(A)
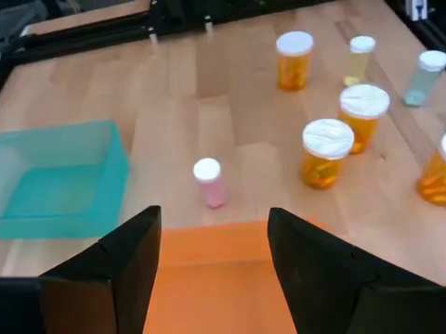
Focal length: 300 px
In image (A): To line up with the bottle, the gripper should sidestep right.
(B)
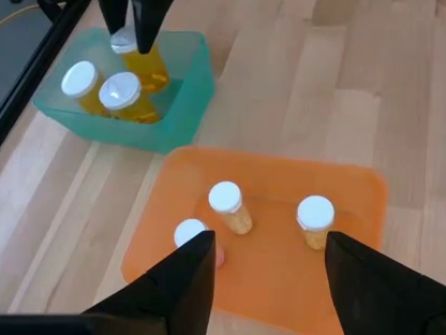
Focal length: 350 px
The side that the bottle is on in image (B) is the left.
